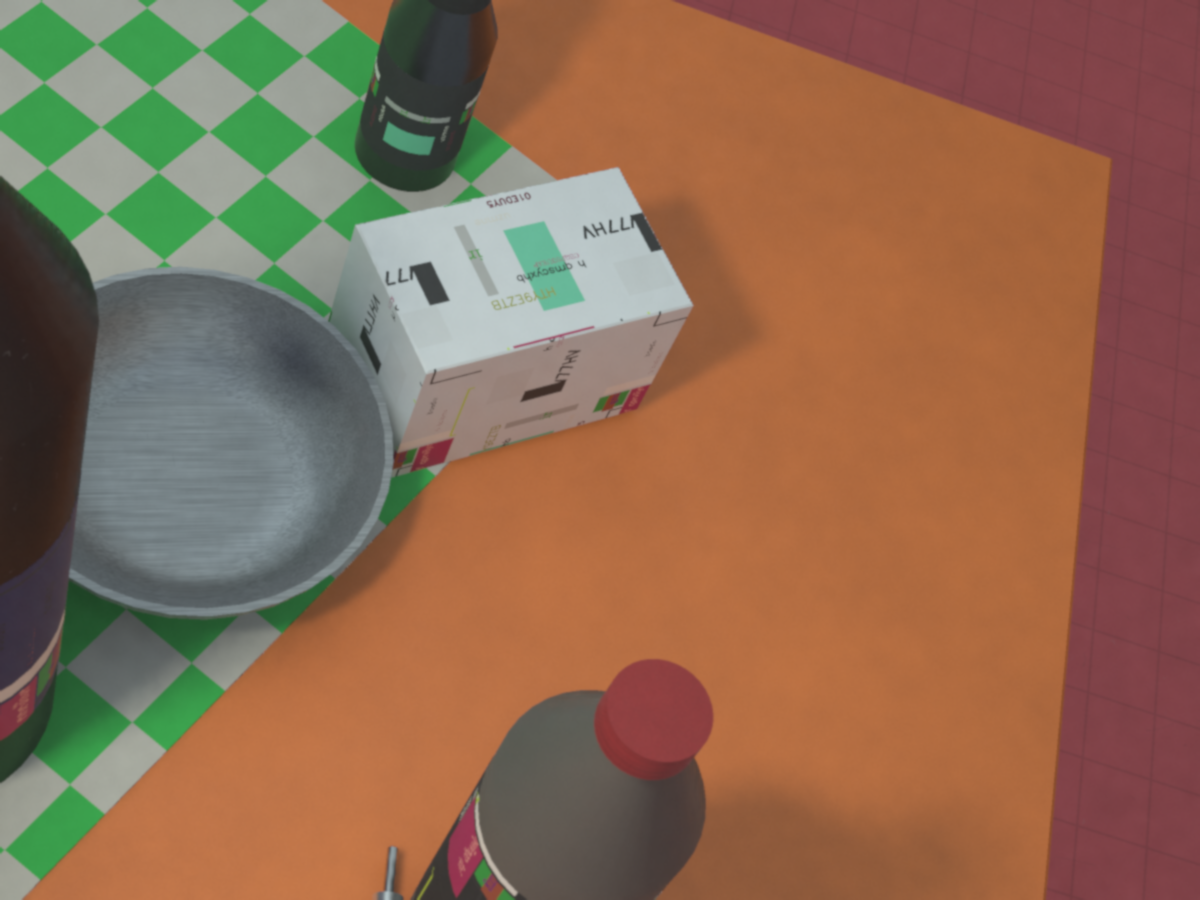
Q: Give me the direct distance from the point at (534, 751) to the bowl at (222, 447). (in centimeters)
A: 24.6
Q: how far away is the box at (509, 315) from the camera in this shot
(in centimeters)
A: 76.1
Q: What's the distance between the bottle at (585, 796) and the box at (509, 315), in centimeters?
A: 23.7
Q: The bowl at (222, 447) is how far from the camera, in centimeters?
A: 78.6
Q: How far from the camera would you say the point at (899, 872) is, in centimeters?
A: 77.8
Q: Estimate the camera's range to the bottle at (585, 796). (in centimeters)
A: 57.6
